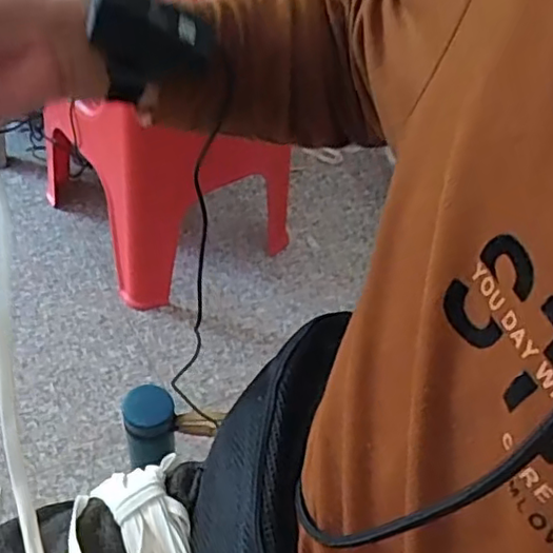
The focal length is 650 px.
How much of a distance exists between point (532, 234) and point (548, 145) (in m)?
0.029

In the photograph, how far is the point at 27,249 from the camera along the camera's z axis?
3.969 ft

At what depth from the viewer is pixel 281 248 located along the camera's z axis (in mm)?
1265

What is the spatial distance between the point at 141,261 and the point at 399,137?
0.806 m

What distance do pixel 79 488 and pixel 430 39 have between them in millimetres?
793

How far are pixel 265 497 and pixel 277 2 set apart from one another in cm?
29.9

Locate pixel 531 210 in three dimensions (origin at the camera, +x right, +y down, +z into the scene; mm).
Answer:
(84, -21, 240)

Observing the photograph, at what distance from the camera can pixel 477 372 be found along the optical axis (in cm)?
25.6

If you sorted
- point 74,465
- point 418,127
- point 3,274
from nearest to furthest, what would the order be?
point 418,127
point 3,274
point 74,465

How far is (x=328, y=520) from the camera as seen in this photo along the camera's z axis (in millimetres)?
317

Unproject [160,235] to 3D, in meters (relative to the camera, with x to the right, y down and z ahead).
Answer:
(-0.194, -0.064, 1.068)

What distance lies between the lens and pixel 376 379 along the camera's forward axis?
30.3cm

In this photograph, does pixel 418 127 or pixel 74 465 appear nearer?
pixel 418 127

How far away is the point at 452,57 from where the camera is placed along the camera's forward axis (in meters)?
0.296

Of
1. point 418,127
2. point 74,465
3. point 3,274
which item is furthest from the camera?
point 74,465

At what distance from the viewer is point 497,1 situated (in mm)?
270

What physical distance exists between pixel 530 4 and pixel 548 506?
0.566 feet

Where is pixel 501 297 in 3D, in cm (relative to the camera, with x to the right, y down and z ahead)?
(8.0, 0.9, 25.1)

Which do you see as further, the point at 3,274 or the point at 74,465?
the point at 74,465

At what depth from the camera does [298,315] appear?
1181mm

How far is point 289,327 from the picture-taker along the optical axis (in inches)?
45.38

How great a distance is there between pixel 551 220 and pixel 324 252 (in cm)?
105.4
